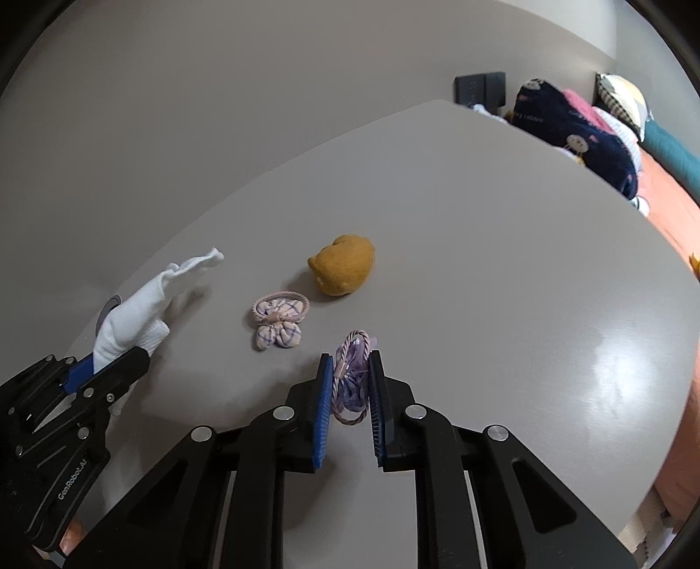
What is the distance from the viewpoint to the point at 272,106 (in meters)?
0.24

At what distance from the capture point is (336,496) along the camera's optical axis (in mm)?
120

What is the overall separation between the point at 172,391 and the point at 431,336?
0.20 meters

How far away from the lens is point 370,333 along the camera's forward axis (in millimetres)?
168

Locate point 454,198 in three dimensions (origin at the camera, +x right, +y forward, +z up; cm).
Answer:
(9.3, 21.6, 8.5)

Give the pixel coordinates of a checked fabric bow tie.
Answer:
(278, 322)

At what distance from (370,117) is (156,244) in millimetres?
332

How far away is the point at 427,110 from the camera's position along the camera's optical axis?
0.33 metres

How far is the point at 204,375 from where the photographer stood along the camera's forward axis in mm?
173

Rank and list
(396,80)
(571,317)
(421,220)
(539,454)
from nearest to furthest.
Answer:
(539,454) < (571,317) < (421,220) < (396,80)

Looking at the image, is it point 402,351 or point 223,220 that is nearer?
point 402,351

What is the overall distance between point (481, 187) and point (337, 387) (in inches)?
8.65

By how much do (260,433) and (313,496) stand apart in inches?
3.65

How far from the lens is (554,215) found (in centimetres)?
18.7

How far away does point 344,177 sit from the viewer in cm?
26.0

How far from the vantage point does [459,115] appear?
1.008 feet

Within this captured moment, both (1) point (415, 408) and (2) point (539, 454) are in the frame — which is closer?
(1) point (415, 408)

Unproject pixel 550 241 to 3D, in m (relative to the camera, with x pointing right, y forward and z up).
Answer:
(0.166, 0.175, 0.044)
